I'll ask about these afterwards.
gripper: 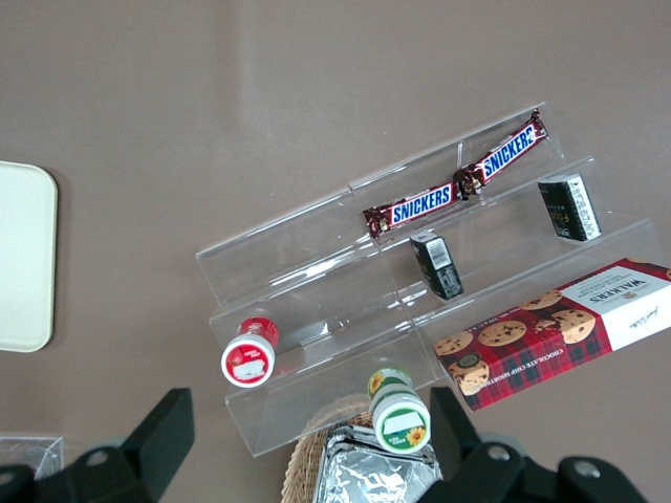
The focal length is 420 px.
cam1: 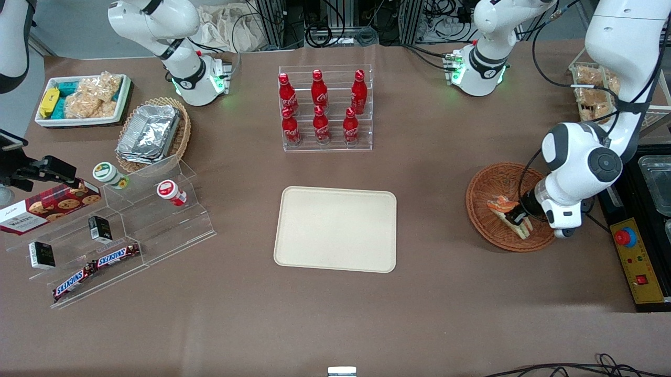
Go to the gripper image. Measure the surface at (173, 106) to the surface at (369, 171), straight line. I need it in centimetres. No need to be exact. Around 27 cm.
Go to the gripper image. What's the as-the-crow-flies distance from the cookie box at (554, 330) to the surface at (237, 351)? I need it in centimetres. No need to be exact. Around 29 cm.
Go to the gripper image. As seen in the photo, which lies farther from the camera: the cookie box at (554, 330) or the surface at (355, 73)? The surface at (355, 73).
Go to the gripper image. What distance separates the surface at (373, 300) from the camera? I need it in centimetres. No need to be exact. Around 60 cm.
